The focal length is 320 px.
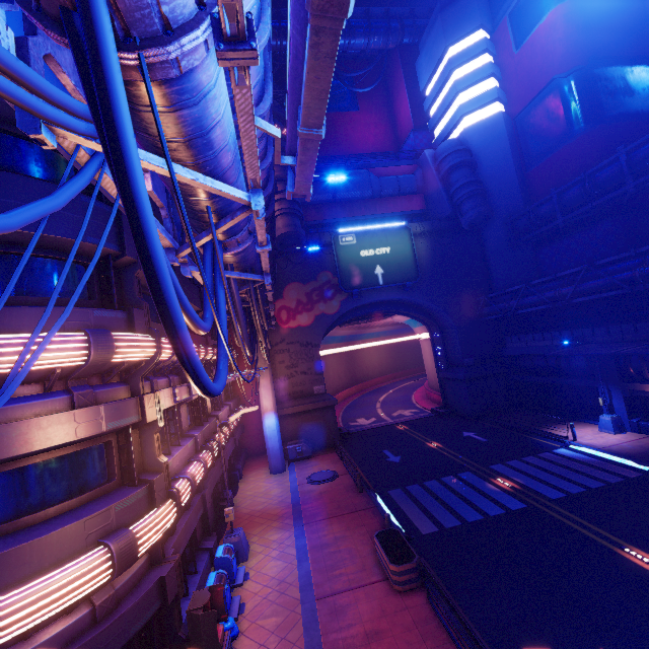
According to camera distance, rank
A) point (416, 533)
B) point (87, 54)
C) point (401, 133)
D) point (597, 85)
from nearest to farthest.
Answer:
point (87, 54), point (416, 533), point (597, 85), point (401, 133)

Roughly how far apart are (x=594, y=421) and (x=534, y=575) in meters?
17.3

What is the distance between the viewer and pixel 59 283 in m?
2.56

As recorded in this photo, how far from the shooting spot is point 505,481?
17016 mm

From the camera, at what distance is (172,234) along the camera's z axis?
698 centimetres

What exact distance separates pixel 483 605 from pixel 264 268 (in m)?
12.0

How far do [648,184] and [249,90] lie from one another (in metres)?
26.4

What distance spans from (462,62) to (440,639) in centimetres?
4289

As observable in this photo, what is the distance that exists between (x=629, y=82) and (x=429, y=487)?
33.3 meters

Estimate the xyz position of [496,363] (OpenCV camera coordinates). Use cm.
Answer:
(1622, 368, 3062)

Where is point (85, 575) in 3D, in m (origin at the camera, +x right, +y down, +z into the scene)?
(-4.79, 5.04, 6.51)

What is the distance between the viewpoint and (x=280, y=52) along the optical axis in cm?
3812

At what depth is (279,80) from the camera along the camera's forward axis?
43719 millimetres

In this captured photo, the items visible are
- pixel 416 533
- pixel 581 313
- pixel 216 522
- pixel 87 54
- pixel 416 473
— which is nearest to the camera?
pixel 87 54

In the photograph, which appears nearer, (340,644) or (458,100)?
(340,644)

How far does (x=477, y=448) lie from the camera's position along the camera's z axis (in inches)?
874

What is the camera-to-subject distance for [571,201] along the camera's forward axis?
946 inches

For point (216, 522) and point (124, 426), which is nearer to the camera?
point (124, 426)

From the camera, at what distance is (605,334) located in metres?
20.8

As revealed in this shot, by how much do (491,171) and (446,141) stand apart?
521cm

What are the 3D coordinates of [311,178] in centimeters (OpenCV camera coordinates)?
(-18, -210, 469)

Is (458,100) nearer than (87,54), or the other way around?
(87,54)

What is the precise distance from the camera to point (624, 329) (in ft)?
64.3
